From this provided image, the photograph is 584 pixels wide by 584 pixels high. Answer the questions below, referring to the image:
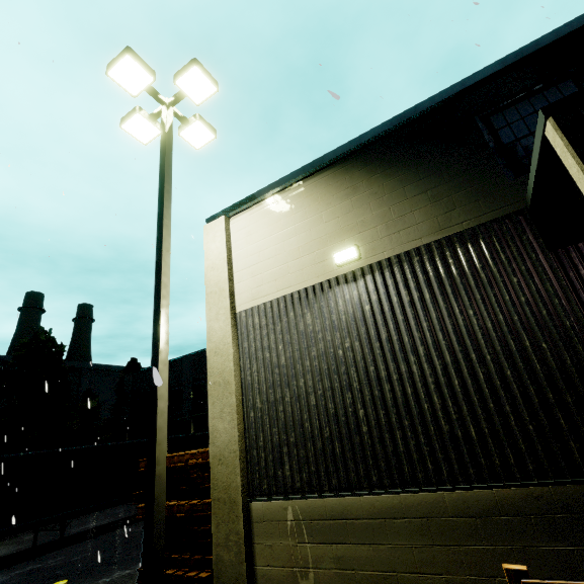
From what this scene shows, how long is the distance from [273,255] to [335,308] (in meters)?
1.95

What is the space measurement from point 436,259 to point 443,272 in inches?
9.9

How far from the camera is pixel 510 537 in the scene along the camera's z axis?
3.87 m

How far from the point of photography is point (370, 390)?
5.16 m

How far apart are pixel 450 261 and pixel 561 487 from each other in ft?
10.2

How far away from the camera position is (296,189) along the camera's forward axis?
7.17 metres

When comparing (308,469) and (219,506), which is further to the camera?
(219,506)

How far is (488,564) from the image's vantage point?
154 inches

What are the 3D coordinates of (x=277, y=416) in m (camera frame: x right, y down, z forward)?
(-0.25, 2.23, 5.89)

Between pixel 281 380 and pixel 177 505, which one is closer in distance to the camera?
pixel 281 380

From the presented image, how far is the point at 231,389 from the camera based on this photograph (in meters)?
6.35

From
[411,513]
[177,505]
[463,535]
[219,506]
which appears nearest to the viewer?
[463,535]

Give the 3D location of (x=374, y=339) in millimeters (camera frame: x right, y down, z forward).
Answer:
(1370, 781, 5345)

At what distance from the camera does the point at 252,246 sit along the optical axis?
24.2 ft

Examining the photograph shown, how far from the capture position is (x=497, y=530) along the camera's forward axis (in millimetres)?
3947

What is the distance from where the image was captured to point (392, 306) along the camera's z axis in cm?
534

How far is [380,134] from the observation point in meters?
6.28

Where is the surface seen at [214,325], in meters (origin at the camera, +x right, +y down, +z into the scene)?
(-1.68, 0.72, 7.05)

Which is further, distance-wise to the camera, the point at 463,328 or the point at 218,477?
the point at 218,477

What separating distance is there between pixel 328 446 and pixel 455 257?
3632 mm

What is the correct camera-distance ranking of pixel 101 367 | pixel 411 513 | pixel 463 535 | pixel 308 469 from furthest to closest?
pixel 101 367 → pixel 308 469 → pixel 411 513 → pixel 463 535

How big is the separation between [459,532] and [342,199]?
217 inches

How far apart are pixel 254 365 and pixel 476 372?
12.6 feet
